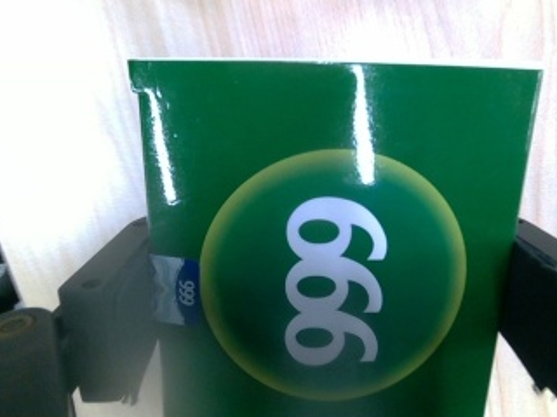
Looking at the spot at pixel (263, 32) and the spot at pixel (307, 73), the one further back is the spot at pixel (263, 32).
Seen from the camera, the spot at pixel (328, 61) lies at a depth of 3 in.
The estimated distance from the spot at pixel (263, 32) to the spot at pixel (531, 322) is 6 in.
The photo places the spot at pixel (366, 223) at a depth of 3 in.
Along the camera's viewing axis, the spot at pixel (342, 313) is 3 in out.
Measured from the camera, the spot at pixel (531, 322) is 3 in away.
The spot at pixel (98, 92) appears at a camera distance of 7 in.
